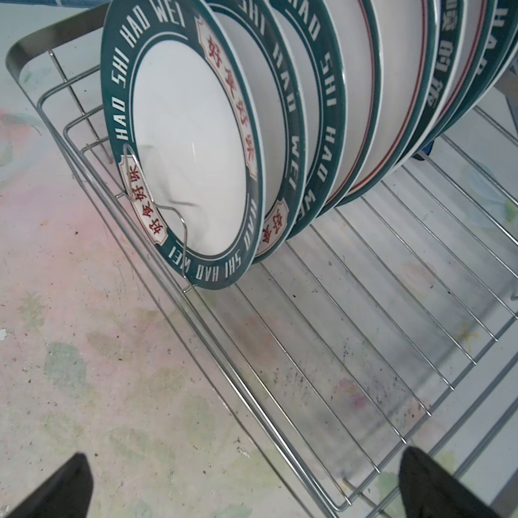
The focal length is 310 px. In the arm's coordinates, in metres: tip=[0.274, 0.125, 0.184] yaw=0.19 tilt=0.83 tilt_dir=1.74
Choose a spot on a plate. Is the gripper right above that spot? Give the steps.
Plate: pixel (183, 128)
Going straight down, the gripper lands at: (233, 434)
Offset right in the picture ≈ -0.036 m
Offset up in the picture ≈ 0.184 m
Picture right, in the arm's axes = (cos(yaw), sin(yaw)) = (cos(0.19), sin(0.19)) = (0.982, 0.189)
Picture up, in the arm's axes = (-sin(yaw), cos(yaw)) = (-0.189, 0.982)
Move = offset right × picture right + offset up × picture up = -0.036 × (0.982, 0.189) + 0.184 × (-0.189, 0.982) = (-0.070, 0.174) m
Target = tip + move = (0.274, 0.125) + (-0.070, 0.174) = (0.204, 0.299) m
Distance to move = √((-0.070)² + 0.174²) = 0.188 m
Lined up (within 0.02 m)? 0.188 ≥ 0.02, so no
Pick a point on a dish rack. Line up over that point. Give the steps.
Dish rack: pixel (335, 349)
Going straight down, the gripper lands at: (233, 434)
Offset right in the picture ≈ 0.092 m
Offset up in the picture ≈ 0.066 m
Picture right, in the arm's axes = (cos(yaw), sin(yaw)) = (cos(0.19), sin(0.19)) = (0.982, 0.189)
Picture up, in the arm's axes = (-sin(yaw), cos(yaw)) = (-0.189, 0.982)
Move = offset right × picture right + offset up × picture up = 0.092 × (0.982, 0.189) + 0.066 × (-0.189, 0.982) = (0.078, 0.082) m
Target = tip + move = (0.274, 0.125) + (0.078, 0.082) = (0.352, 0.207) m
Distance to move = √(0.078² + 0.082²) = 0.113 m
Lined up to begin with (within 0.02 m)? 0.113 ≥ 0.02, so no
